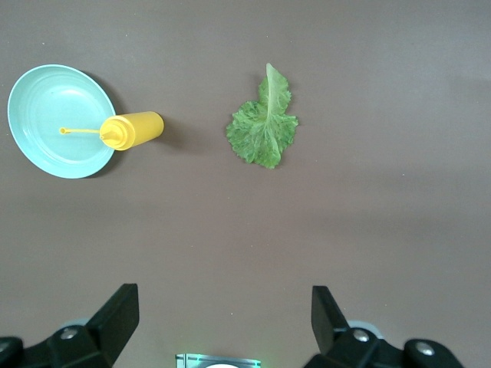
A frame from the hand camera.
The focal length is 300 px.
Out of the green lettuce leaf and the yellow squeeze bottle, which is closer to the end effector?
yellow squeeze bottle

